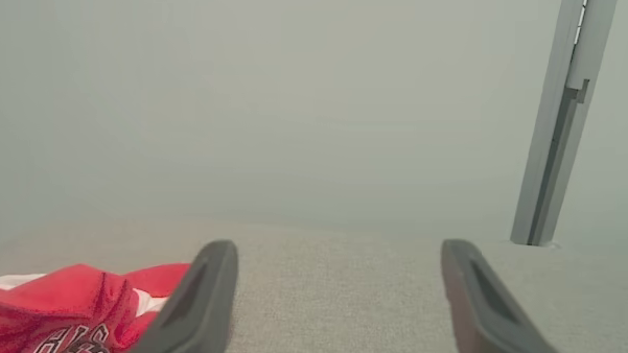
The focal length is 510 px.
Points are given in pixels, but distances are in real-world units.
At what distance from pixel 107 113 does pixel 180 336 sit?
79.4 centimetres

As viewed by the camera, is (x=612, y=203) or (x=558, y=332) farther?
(x=612, y=203)

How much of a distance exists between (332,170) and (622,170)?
0.438 meters

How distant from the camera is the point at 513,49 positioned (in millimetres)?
712

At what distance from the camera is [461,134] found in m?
0.755

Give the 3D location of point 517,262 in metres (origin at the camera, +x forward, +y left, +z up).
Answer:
(0.455, -0.187, -0.079)

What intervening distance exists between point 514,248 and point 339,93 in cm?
36.2

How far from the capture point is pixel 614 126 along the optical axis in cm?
72.9

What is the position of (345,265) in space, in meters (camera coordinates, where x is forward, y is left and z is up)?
(0.436, -0.027, -0.077)

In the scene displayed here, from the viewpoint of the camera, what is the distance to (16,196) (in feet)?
2.848

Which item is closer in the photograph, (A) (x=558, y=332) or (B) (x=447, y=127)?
(A) (x=558, y=332)

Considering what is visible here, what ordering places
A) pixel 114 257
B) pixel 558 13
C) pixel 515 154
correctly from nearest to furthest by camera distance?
pixel 114 257 → pixel 558 13 → pixel 515 154

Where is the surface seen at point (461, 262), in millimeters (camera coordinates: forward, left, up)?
(95, -28, -16)

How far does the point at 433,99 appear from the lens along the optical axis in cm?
74.4

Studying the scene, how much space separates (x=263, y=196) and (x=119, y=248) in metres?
0.367

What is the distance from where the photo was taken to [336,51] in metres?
0.739

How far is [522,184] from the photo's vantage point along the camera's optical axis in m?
0.769

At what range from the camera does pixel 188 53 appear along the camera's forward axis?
0.764m

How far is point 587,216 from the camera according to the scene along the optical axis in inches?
30.58

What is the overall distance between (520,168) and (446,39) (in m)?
0.224

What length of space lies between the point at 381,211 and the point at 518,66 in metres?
0.290

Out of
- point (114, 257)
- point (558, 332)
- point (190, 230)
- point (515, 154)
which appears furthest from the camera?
point (515, 154)
